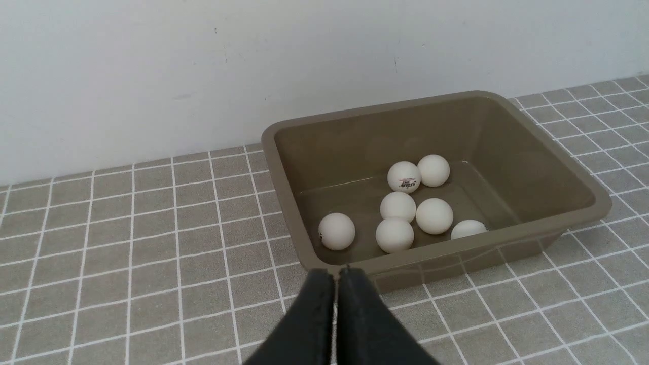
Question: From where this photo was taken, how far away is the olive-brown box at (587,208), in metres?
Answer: 0.414 m.

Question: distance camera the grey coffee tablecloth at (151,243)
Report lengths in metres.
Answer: 0.496 m.

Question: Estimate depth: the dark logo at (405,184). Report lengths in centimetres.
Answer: 54.7 cm.

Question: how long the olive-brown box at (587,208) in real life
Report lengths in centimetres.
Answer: 29.9 cm.

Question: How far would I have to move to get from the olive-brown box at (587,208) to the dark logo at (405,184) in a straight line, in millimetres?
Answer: 195 mm.

